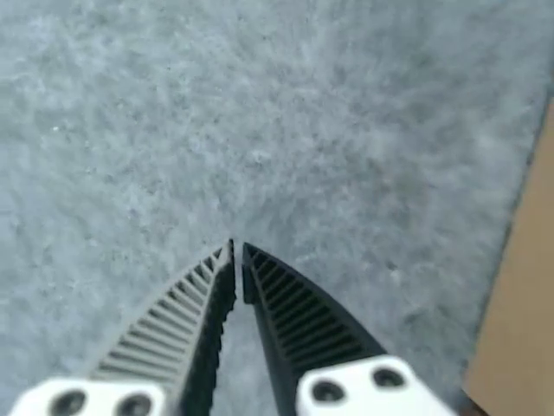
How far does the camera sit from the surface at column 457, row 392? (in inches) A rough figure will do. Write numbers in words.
six inches
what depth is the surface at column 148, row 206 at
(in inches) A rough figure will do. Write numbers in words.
five inches
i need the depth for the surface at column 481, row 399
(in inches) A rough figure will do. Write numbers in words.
five inches
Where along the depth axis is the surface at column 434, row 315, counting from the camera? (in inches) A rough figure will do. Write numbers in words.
five inches
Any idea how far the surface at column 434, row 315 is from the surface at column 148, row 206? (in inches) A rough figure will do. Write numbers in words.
four inches
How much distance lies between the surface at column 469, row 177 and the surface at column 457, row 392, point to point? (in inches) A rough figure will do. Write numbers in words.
three inches
